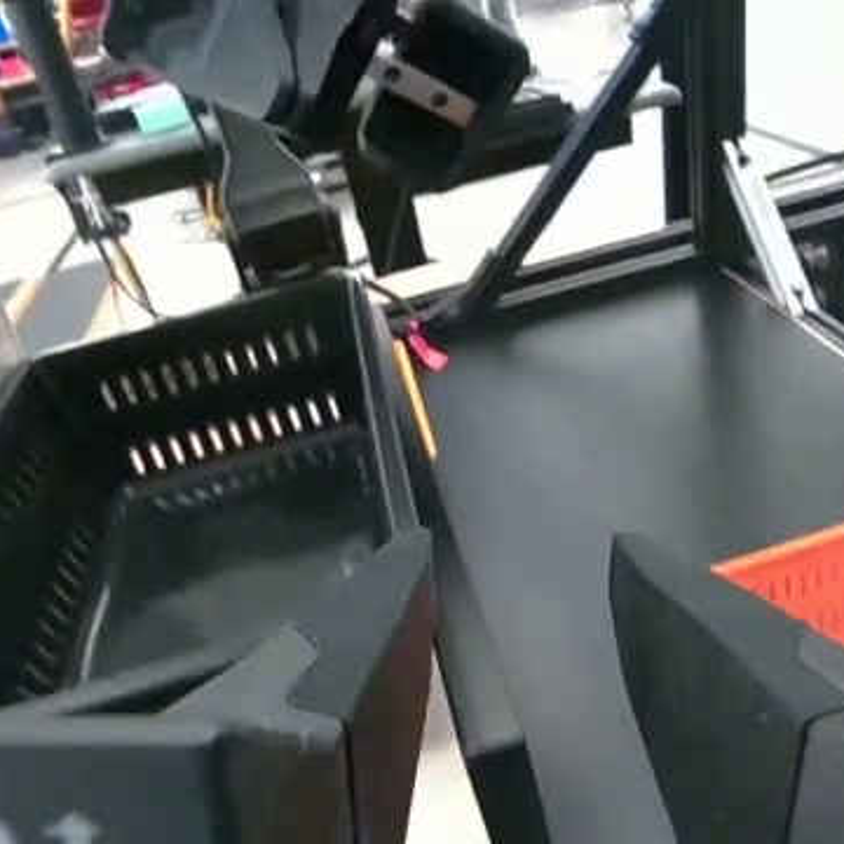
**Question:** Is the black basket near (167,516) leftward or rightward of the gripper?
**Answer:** left

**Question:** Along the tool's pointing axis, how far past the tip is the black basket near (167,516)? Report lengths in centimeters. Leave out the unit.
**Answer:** 13.5

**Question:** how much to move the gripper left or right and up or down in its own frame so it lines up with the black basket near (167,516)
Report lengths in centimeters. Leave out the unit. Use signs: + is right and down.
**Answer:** [-10.8, 6.1]

